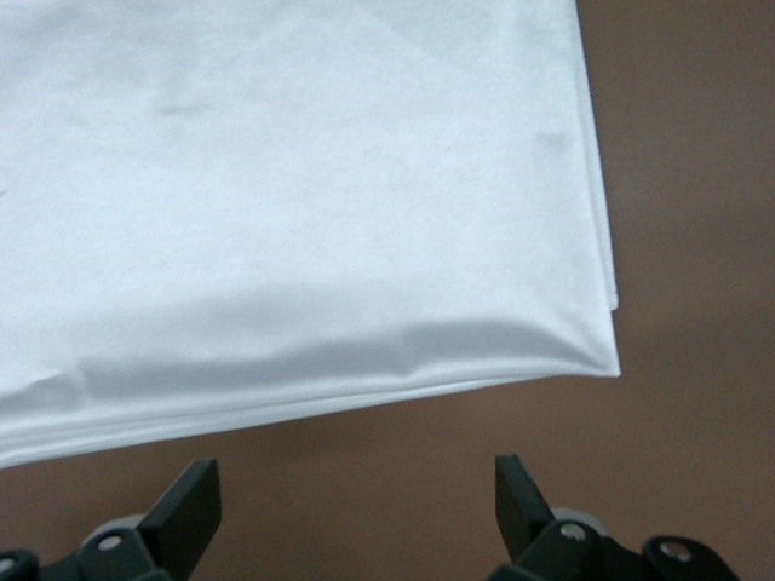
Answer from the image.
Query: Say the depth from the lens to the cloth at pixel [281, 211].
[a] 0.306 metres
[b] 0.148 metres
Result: a
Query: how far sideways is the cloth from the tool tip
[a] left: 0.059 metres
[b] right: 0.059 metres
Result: a
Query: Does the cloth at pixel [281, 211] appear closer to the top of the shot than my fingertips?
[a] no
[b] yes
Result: b
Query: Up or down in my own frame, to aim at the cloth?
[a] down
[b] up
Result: b
